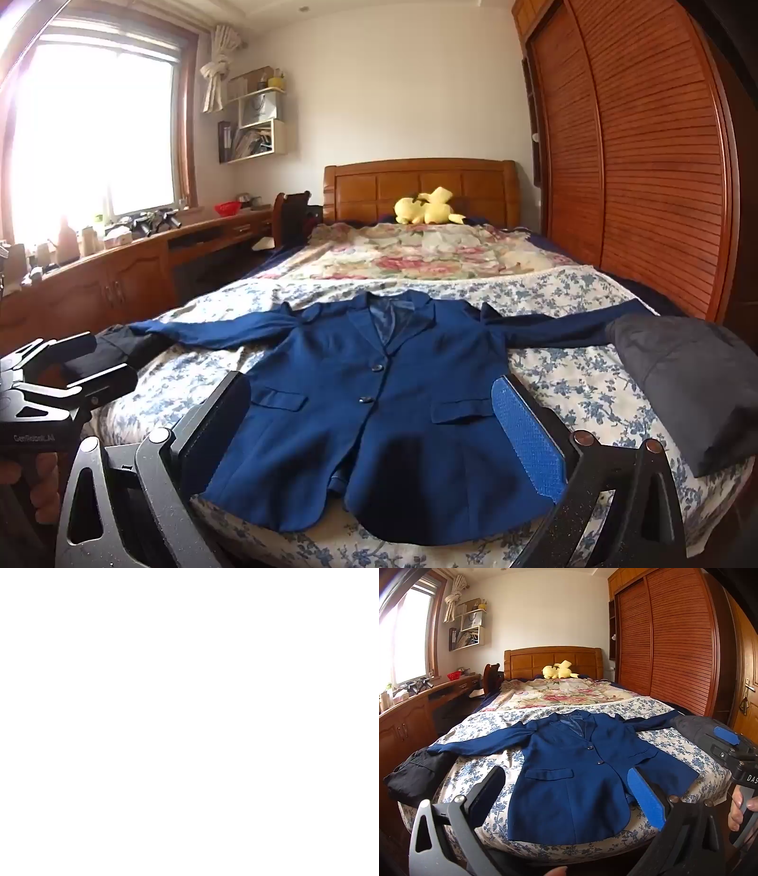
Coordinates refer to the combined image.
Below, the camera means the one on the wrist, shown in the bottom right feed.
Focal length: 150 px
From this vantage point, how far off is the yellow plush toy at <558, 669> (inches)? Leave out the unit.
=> 73.3
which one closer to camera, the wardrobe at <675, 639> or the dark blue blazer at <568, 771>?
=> dark blue blazer
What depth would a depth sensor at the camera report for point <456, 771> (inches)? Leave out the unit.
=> 14.1
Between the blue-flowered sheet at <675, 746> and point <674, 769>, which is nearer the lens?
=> point <674, 769>
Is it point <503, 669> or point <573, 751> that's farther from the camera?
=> point <503, 669>
